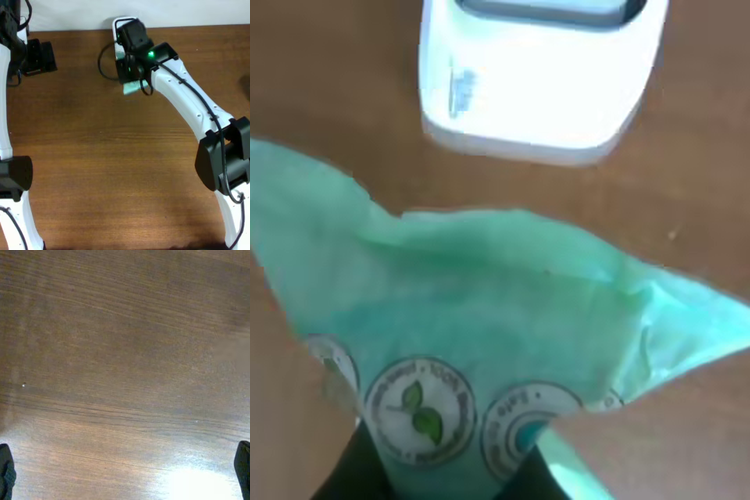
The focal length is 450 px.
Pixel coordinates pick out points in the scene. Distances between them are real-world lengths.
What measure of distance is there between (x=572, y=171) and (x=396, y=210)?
9.1cm

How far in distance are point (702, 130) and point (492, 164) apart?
10.7 centimetres

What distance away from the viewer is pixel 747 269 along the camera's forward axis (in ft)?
0.77

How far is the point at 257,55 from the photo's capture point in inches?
8.91

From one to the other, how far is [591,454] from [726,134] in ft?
0.56

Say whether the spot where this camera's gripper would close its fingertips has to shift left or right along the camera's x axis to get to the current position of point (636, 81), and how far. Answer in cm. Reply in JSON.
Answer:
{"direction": "right", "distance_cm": 6.5}

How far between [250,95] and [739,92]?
0.835 ft

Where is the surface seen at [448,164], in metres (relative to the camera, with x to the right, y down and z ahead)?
(-0.027, -0.044, 0.229)

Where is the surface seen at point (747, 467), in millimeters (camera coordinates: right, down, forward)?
(113, 101, 225)

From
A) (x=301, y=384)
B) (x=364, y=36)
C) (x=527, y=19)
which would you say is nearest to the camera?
(x=527, y=19)

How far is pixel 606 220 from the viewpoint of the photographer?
0.23m

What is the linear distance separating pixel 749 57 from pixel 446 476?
0.27m

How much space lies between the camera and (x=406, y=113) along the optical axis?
0.23 metres

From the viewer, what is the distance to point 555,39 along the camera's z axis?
0.17 meters

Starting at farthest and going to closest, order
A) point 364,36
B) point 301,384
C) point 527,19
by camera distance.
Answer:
point 364,36
point 301,384
point 527,19

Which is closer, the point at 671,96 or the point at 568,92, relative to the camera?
the point at 568,92

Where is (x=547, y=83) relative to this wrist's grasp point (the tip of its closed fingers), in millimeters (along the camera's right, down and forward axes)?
(31, -99, 84)

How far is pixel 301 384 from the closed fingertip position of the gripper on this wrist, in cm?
14.6

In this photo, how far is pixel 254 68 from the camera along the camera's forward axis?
0.740 ft

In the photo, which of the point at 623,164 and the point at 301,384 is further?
the point at 623,164

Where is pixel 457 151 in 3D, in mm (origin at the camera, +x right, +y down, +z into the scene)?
(-22, -51, 230)

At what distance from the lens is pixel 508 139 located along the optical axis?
223 mm

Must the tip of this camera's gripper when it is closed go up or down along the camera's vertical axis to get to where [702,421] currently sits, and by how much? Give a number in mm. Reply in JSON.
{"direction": "down", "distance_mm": 46}

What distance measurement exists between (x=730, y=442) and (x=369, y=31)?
27.2 centimetres

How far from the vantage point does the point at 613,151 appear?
23.7 cm

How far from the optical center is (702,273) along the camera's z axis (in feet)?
0.77

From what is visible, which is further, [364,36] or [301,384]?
[364,36]
